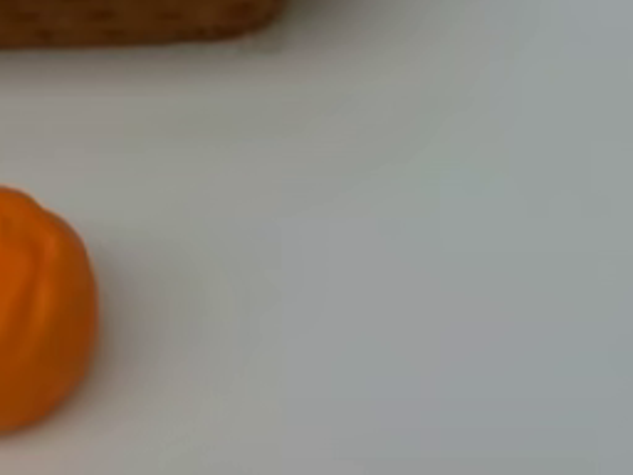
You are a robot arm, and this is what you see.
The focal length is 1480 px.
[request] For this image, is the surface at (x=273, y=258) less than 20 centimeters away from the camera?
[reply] no
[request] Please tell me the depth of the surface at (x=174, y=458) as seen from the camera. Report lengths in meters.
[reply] 0.446
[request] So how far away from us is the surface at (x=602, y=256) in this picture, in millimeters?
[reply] 481
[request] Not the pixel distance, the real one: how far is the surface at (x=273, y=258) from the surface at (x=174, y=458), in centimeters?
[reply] 7.9
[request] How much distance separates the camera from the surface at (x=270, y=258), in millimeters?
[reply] 492
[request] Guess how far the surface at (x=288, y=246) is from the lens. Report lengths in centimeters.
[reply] 49.4
